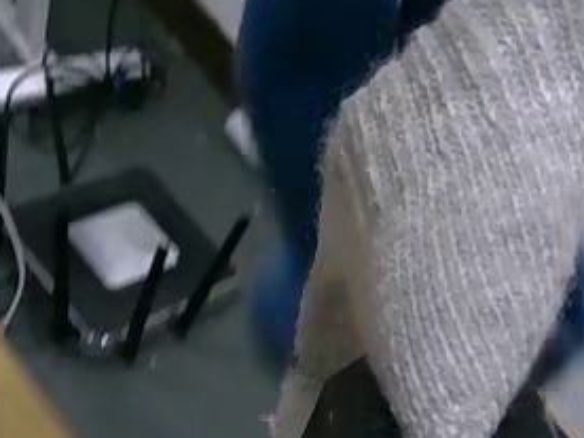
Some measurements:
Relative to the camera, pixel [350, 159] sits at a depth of eight centimetres.
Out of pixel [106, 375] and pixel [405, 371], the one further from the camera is pixel [106, 375].
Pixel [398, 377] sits seven centimetres from the camera.
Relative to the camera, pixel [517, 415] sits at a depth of seven centimetres.
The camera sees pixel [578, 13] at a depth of eight centimetres.
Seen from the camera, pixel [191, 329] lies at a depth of one hundred one centimetres.
